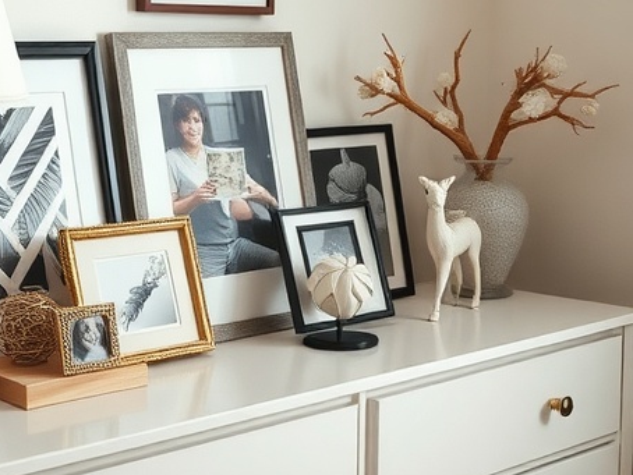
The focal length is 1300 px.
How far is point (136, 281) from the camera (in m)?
2.143
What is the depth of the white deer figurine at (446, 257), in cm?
253.3
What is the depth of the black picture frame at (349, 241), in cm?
239.5
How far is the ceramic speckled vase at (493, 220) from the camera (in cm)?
272.1
